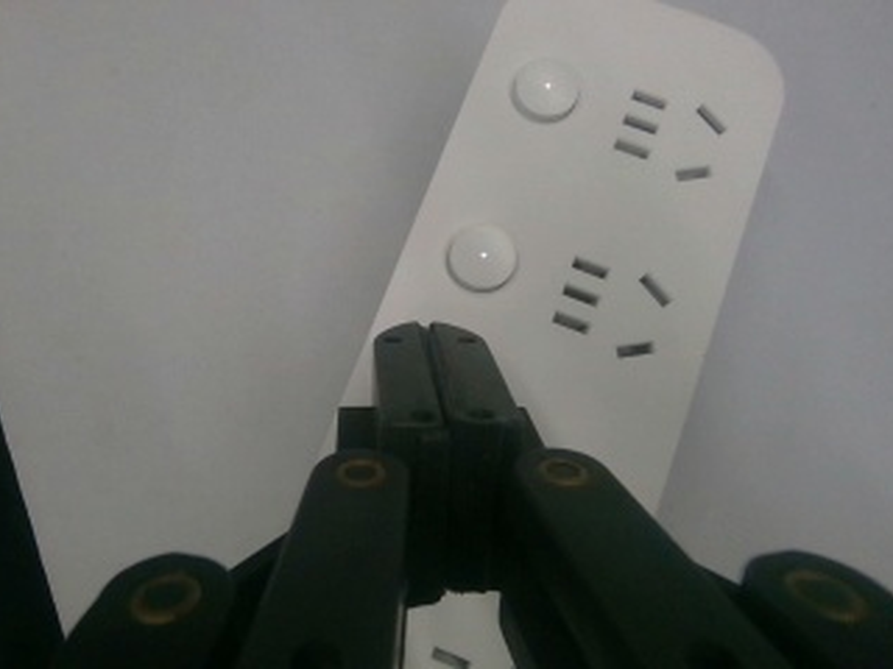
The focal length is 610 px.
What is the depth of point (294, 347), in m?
0.160
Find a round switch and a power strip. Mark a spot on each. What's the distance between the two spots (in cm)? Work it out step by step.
Round switch: at (481, 255), depth ≈ 13.0 cm
Power strip: at (570, 243), depth ≈ 13.1 cm
Offset across the image ≈ 2.0 cm
Depth offset = 13.1 - 13.0 = 0.1 cm
Distance = sqrt(offset across the image^2 + depth offset^2) = sqrt(2.0^2 + 0.1^2) = 2.0 cm
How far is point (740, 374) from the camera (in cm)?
15.7
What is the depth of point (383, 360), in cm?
9.0
